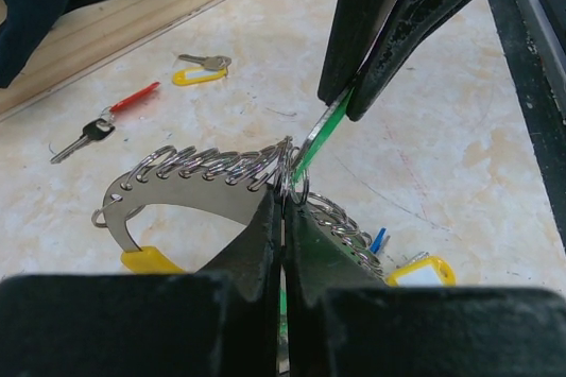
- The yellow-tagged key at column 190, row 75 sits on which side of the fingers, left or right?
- left
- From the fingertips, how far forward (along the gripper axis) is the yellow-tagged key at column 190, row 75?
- about 21.2 centimetres
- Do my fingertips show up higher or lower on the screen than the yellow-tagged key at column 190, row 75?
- lower
